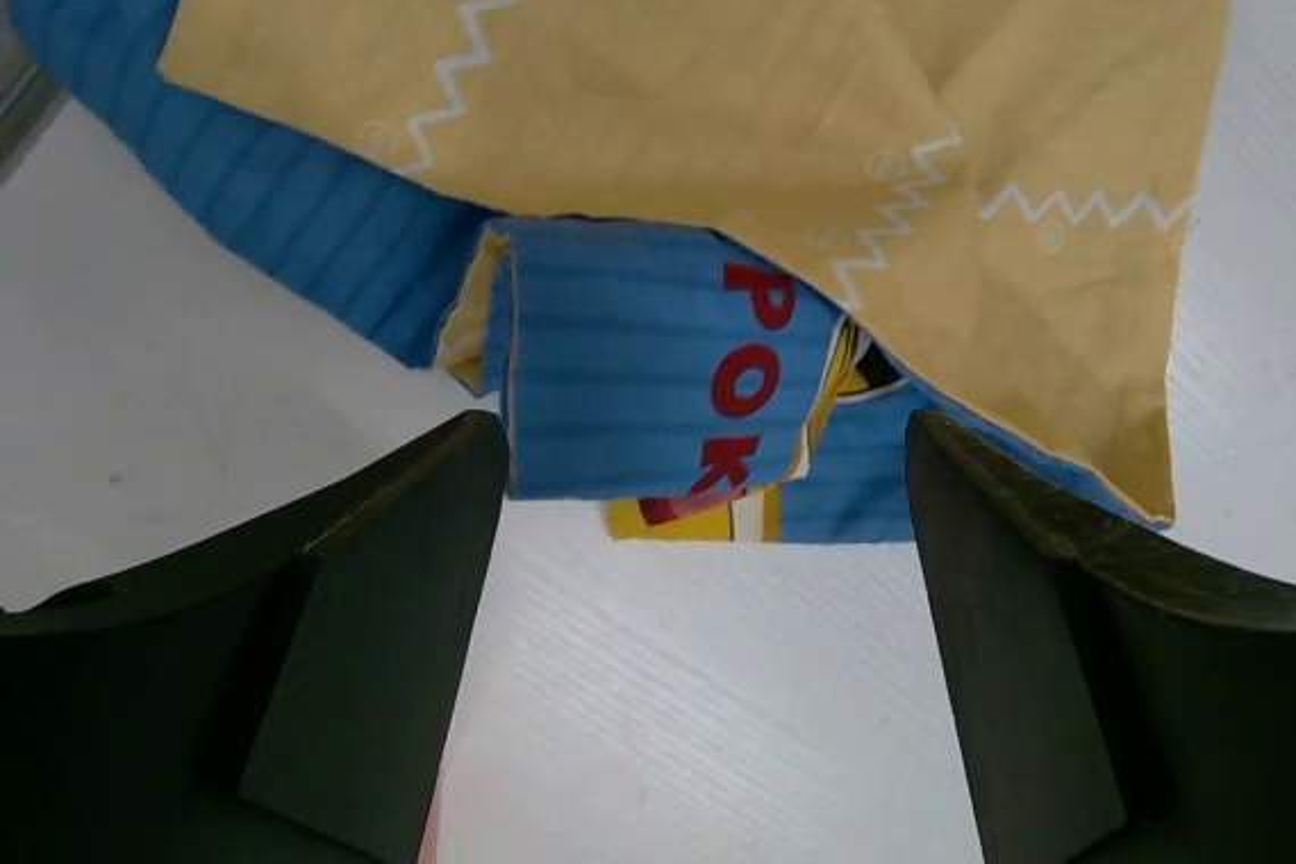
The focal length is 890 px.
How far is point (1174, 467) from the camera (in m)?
0.328
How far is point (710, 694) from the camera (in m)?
0.317
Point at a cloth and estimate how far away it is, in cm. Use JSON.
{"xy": [881, 28], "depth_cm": 26.0}
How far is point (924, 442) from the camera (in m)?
0.134
